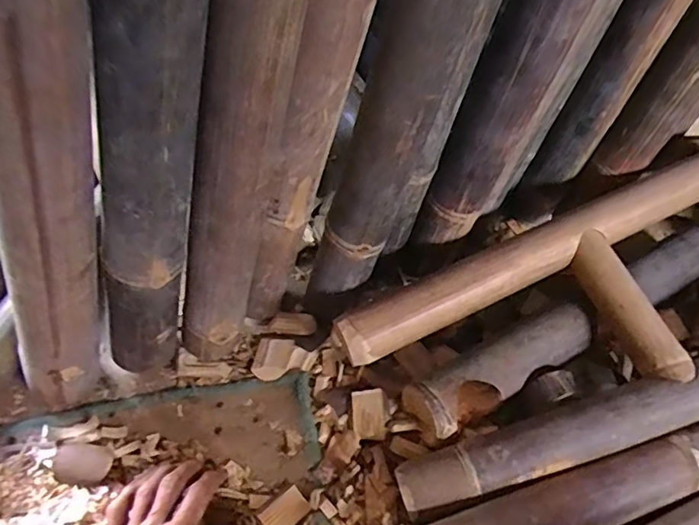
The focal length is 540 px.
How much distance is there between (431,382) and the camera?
0.570m

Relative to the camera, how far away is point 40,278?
479 mm

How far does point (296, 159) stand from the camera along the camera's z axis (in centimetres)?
51.4

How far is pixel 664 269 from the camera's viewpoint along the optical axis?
0.683 meters

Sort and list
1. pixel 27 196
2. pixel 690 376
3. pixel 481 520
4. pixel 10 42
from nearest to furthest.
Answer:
pixel 10 42, pixel 27 196, pixel 481 520, pixel 690 376

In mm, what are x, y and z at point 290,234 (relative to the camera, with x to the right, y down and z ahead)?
(-63, -30, 595)

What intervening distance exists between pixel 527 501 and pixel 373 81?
0.410 metres

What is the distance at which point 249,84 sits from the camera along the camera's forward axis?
1.345 ft

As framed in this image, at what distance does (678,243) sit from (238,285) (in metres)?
0.581

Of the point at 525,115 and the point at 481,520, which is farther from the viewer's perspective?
the point at 525,115

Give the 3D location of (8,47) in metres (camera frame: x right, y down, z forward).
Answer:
(-0.193, -0.122, 0.321)

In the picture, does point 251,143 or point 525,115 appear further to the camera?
point 525,115

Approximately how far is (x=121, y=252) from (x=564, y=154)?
54.9 cm

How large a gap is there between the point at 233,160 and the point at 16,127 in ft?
0.501

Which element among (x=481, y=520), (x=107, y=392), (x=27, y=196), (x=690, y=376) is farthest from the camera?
(x=107, y=392)

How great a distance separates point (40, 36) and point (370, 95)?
0.248m

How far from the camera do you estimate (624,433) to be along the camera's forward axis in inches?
20.96

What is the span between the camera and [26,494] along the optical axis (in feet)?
1.814

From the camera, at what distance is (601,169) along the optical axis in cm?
72.4

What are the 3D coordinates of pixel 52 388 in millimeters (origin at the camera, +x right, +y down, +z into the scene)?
(-306, 130, 580)

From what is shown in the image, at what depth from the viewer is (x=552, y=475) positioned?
52.3 cm

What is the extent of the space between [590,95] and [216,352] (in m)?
0.550

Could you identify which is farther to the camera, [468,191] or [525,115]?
[468,191]
